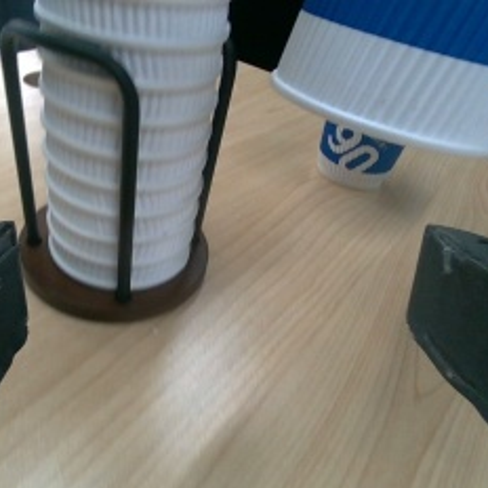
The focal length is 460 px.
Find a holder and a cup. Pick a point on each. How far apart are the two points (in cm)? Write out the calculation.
Holder: at (95, 303), depth ~ 22.6 cm
Cup: at (358, 158), depth ~ 35.5 cm
Difference in the image plane ~ 20.4 cm
Depth difference = 35.5 - 22.6 = 12.9 cm
Straight-line distance = sqrt(difference in the image plane**2 + depth difference**2) = sqrt(20.4**2 + 12.9**2) = 24.1 cm
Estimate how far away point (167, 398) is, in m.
0.20
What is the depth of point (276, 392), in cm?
21.3
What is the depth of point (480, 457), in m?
0.20
